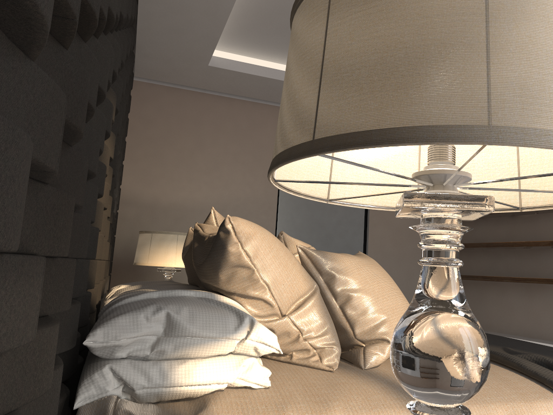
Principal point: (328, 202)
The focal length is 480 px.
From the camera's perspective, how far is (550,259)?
435 centimetres

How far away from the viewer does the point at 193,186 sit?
431cm

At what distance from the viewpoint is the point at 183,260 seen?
2.10 meters

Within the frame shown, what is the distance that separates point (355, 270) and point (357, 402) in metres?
0.50

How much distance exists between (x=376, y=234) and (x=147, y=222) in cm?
224

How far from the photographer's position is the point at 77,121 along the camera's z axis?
738mm

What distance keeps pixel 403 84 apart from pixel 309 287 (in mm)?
1153

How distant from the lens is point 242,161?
14.8ft

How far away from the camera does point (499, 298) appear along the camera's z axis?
4756mm

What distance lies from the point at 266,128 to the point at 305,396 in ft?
12.2

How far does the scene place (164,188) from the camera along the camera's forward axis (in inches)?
166

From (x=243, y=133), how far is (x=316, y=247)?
1319 millimetres

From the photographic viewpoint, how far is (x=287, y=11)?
3.31m

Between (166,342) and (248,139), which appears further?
(248,139)

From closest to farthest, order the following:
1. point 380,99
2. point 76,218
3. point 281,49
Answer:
point 380,99 < point 76,218 < point 281,49

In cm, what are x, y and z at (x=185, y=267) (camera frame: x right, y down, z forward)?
(-64, 29, 213)

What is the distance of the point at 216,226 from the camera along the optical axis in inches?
73.9

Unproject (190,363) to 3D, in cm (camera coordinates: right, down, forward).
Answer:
(-33, 38, 113)

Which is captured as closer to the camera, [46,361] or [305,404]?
[46,361]

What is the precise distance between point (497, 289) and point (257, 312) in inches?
154

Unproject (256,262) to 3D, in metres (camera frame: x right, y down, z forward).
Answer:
(-0.21, 0.18, 1.40)

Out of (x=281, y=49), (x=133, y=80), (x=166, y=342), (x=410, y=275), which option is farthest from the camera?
(x=410, y=275)

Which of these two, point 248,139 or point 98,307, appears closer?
point 98,307
